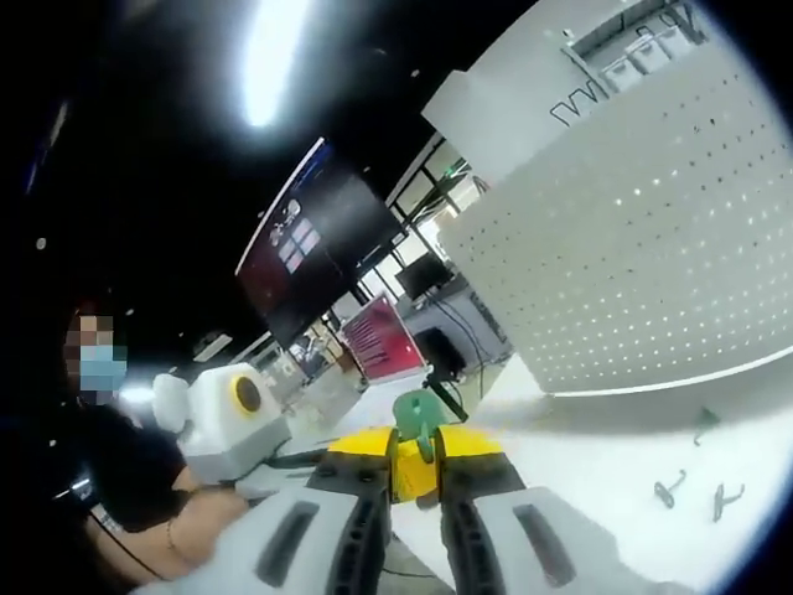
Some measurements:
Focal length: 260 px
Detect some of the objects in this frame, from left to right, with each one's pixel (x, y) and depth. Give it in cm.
fluorescent ceiling light: [223, 340]; 446.5 cm
large black screen: [321, 233]; 63.6 cm
red display board: [377, 336]; 79.2 cm
black computer monitor: [428, 272]; 305.0 cm
black office chair: [447, 365]; 264.5 cm

